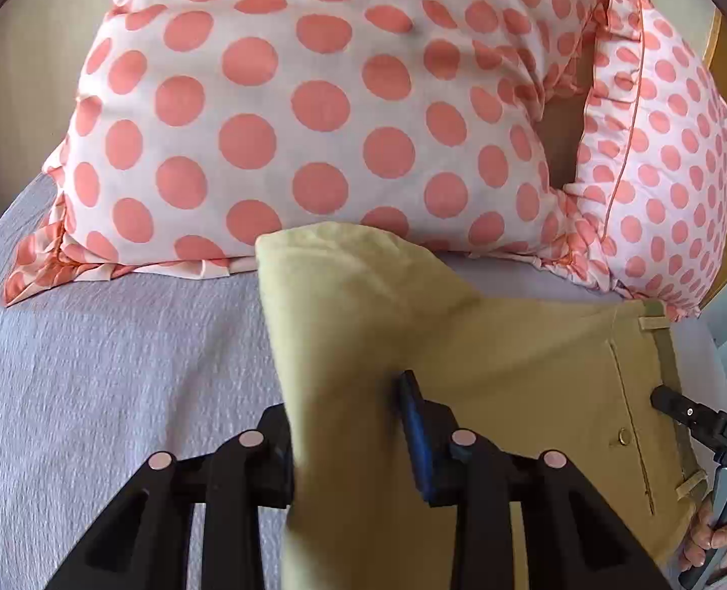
Give a pixel on the pants, and its distance along the optical axis in millimetres. -> [524, 379], 150 mm
distance from camera to point [462, 243] (millimetres)? -> Roughly 199 mm.
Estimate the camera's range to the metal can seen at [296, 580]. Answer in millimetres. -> The camera can't see the metal can from here.
I want to know how far point [374, 215] is from the camera. Answer in millimetres. -> 169 mm from the camera.
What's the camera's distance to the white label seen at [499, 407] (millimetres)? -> This photo doesn't show any white label.
